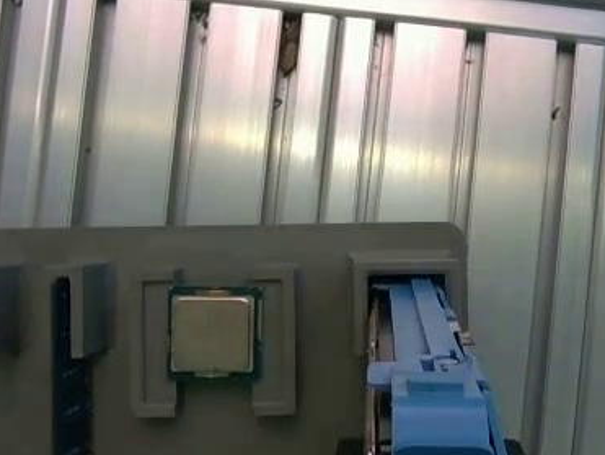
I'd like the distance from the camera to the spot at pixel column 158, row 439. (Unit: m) 0.273 metres.
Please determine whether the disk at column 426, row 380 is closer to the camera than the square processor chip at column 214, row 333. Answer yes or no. Yes.
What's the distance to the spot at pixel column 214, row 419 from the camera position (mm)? 271 millimetres.
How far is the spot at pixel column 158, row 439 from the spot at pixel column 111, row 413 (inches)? 0.9 inches.
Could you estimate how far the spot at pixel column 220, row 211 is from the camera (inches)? 11.1 inches.
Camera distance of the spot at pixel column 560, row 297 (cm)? 26.9 centimetres.
